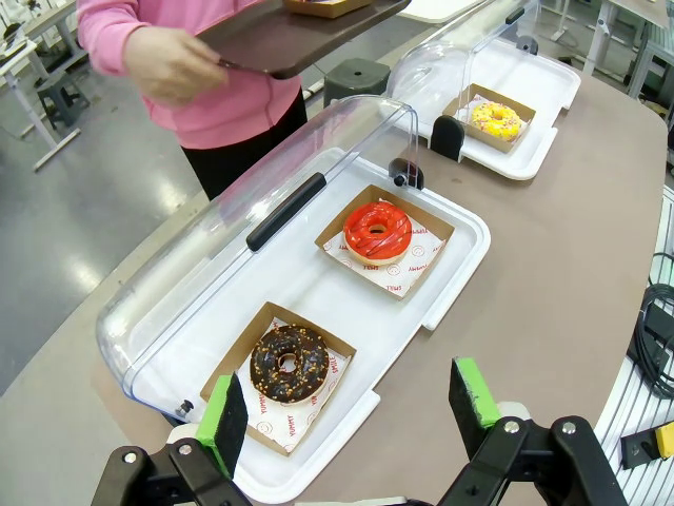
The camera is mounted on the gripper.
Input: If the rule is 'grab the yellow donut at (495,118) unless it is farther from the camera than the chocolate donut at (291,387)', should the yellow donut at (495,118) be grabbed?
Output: no
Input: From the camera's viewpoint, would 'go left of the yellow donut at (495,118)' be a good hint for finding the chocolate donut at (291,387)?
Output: yes
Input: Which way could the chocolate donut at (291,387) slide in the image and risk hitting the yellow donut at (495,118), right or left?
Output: right
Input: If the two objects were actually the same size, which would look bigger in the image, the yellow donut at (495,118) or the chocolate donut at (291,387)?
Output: the chocolate donut
